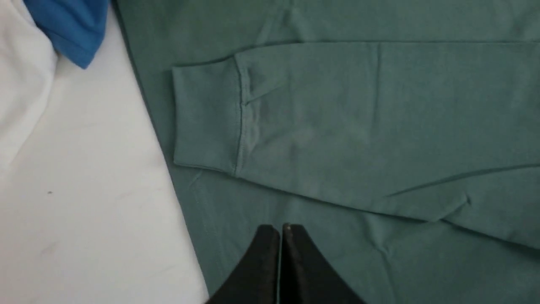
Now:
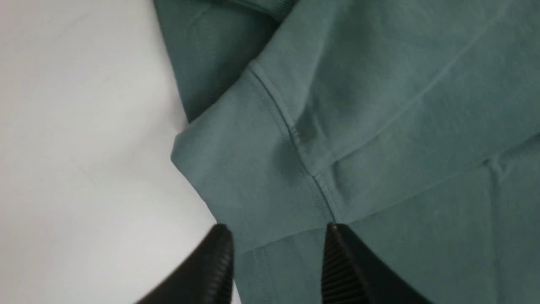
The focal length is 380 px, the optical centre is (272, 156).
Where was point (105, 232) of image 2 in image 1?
out of view
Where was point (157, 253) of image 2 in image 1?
out of view
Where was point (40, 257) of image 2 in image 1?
out of view
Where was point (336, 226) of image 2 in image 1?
on the gripper
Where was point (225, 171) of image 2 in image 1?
out of view
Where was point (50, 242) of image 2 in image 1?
out of view
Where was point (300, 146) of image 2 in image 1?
out of view
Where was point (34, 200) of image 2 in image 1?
out of view
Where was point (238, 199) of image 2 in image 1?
out of view
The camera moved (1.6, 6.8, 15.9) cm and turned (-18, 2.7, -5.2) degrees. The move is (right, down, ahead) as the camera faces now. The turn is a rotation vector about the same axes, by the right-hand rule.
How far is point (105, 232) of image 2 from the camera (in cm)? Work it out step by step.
In image 1: out of view, so can't triangulate
Estimated depth ≈ 21.4 cm
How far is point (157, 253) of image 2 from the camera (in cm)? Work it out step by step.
In image 1: out of view, so can't triangulate
Estimated depth ≈ 21.9 cm
